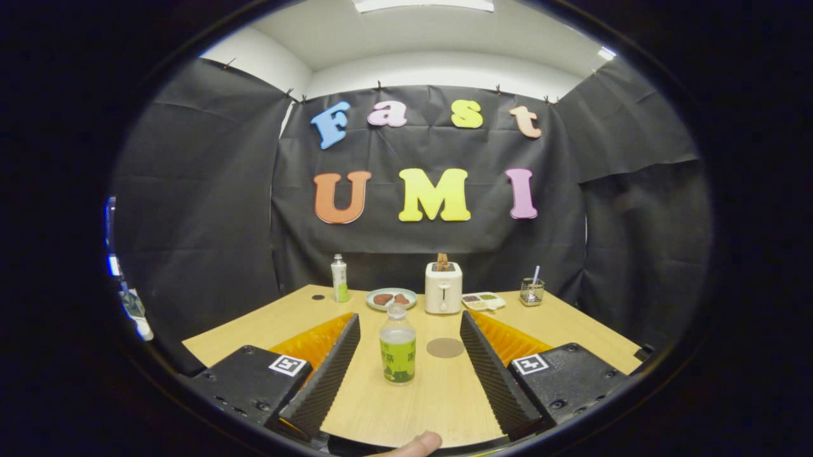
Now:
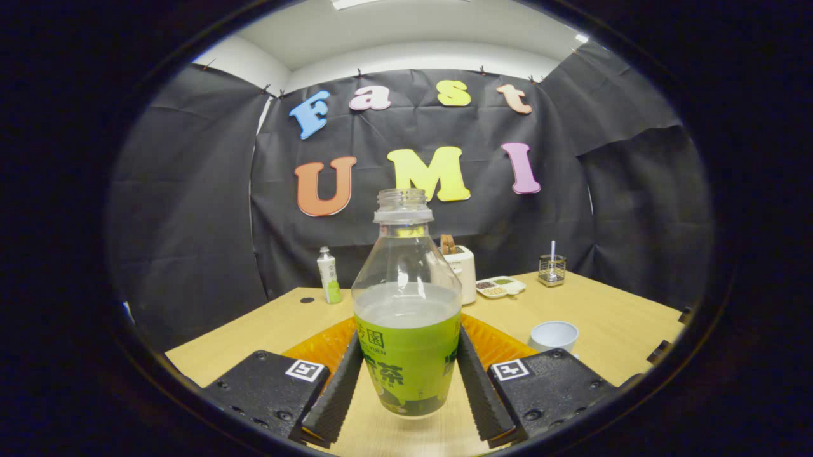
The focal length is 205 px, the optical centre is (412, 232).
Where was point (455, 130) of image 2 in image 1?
[464, 152]
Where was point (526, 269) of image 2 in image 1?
[512, 287]
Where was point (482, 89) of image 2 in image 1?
[495, 110]
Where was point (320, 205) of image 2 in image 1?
[335, 214]
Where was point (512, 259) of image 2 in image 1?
[502, 276]
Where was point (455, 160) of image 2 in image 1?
[461, 182]
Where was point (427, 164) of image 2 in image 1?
[434, 184]
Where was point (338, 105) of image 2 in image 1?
[357, 118]
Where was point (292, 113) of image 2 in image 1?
[313, 121]
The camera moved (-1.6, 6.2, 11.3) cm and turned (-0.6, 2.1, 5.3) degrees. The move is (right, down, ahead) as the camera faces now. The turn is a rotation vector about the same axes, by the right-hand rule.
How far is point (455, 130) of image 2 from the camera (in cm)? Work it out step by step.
In image 1: (464, 152)
Lens distortion: too large to triangulate
Estimated depth: about 87.4 cm
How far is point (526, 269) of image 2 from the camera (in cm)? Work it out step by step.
In image 1: (512, 287)
Lens distortion: too large to triangulate
Estimated depth: about 82.4 cm
